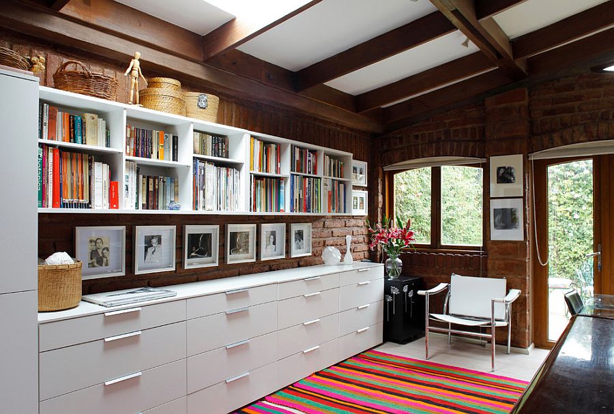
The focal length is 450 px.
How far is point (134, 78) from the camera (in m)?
2.736
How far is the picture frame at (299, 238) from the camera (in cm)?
434.4
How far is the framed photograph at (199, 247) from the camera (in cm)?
339.5
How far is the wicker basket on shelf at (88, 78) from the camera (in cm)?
247.9
